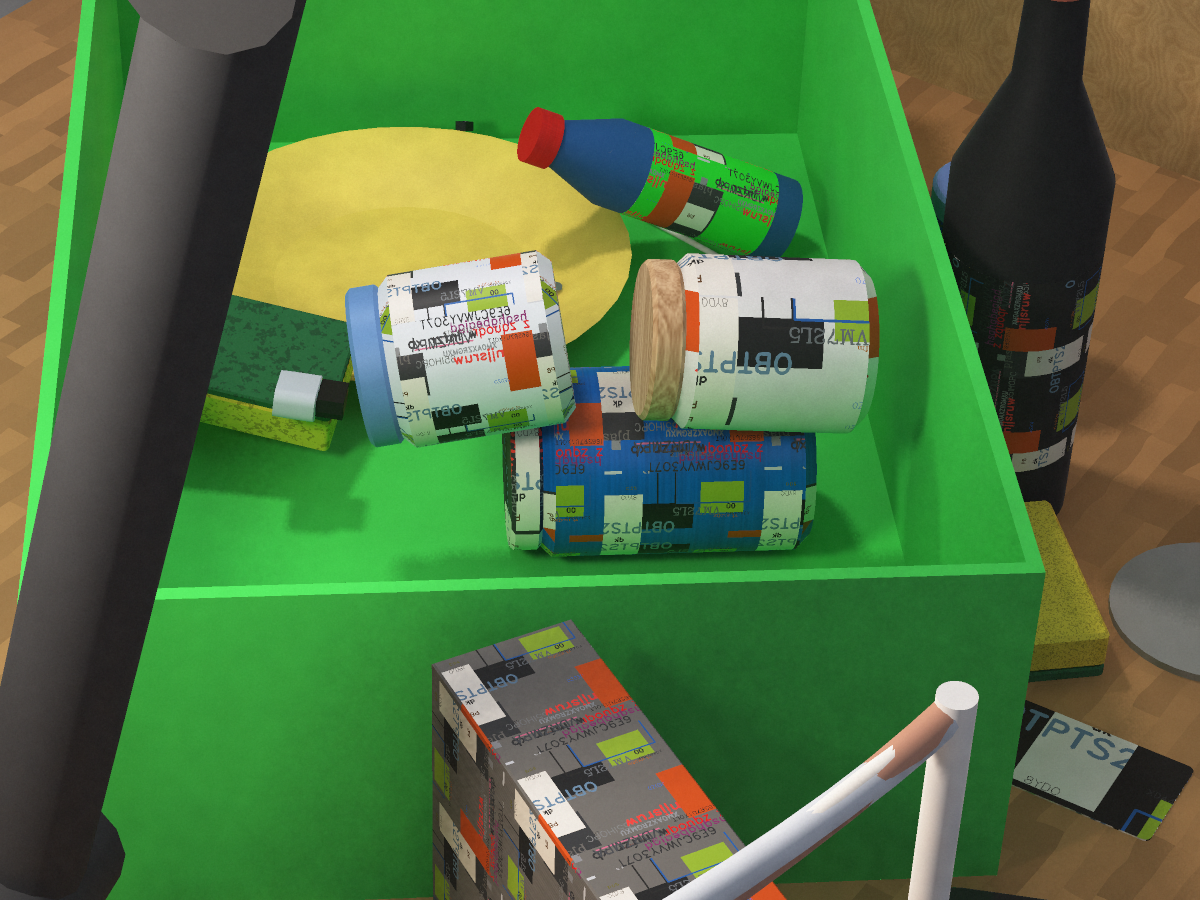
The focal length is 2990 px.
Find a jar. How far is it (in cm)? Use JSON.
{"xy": [754, 343], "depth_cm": 131.8}
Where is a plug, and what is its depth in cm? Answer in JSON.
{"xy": [309, 397], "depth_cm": 141.9}
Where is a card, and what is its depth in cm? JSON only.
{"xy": [1096, 772], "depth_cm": 133.2}
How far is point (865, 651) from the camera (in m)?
1.195
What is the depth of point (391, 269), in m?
1.608
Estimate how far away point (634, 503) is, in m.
1.383
